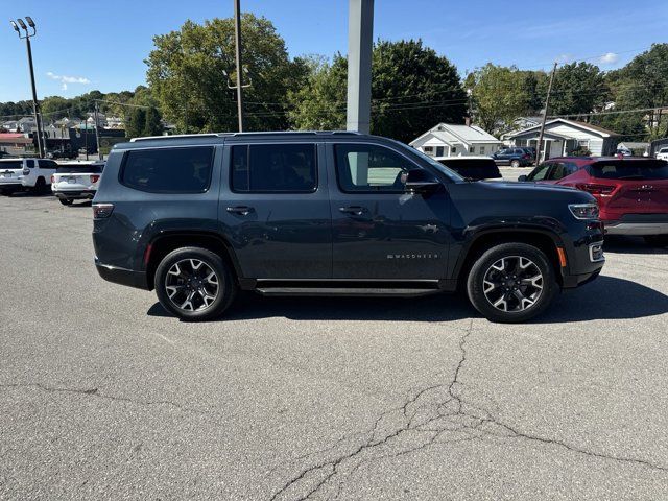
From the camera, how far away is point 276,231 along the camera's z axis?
4805 mm

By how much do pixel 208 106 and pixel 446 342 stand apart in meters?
55.6

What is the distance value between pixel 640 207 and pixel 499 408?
6.42 m

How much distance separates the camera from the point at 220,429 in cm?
305

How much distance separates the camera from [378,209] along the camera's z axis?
4719 mm

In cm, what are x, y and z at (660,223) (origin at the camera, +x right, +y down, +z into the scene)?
(549, -45, 795)

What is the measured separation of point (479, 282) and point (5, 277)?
6898mm

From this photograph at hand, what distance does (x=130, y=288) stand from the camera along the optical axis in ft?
21.5

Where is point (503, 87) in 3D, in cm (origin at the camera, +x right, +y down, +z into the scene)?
(2519, -2426, 7019)

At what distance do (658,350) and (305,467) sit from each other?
134 inches

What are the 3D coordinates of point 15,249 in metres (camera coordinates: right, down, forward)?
(-6.30, -0.01, 9.34)

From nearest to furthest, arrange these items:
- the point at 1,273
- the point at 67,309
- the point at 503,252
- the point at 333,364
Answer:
the point at 333,364
the point at 503,252
the point at 67,309
the point at 1,273

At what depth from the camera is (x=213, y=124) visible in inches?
2207

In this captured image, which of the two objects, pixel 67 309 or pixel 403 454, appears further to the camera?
pixel 67 309

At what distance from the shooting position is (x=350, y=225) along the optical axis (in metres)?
4.74

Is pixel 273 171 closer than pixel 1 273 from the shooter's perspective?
Yes

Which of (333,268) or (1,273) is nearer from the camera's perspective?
(333,268)

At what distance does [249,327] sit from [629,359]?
3501mm

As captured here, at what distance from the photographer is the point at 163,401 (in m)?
3.41

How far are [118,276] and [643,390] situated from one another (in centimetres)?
497

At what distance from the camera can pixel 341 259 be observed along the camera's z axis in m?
4.82

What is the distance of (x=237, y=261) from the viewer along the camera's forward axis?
16.3 feet

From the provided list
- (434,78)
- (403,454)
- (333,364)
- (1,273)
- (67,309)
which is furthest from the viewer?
(434,78)
